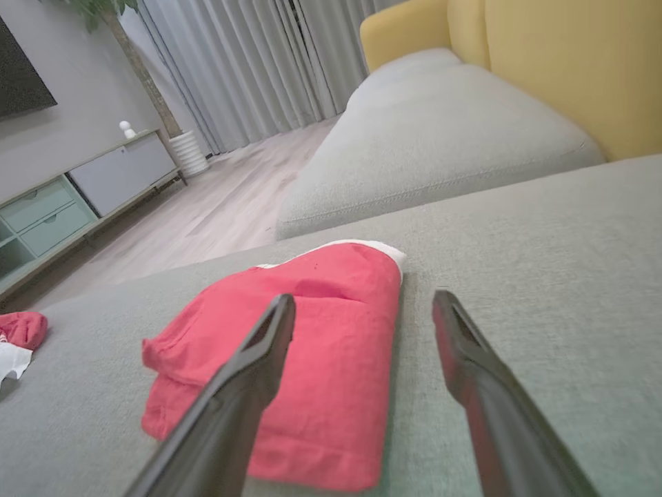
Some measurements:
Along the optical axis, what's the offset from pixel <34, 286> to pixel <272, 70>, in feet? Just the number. 4.6
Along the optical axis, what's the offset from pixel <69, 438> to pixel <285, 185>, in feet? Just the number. 6.0
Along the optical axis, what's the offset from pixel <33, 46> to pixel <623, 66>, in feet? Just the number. -6.7
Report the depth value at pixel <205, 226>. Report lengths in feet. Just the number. 6.4
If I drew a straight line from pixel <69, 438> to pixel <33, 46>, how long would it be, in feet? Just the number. 10.7
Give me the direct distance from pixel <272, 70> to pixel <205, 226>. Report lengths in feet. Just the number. 7.5
